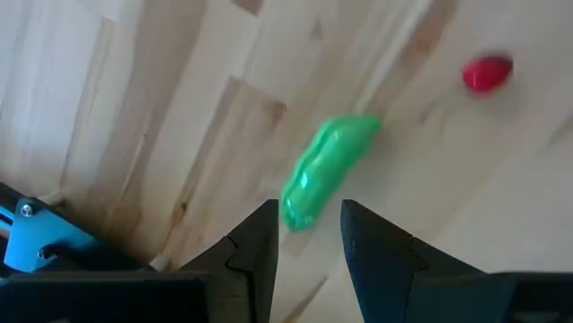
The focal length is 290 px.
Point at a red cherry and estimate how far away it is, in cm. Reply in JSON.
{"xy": [486, 72], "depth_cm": 15.8}
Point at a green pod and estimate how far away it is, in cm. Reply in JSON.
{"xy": [341, 142], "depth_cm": 16.8}
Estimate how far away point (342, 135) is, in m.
0.168
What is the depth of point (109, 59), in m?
0.207
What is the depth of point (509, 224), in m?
0.192
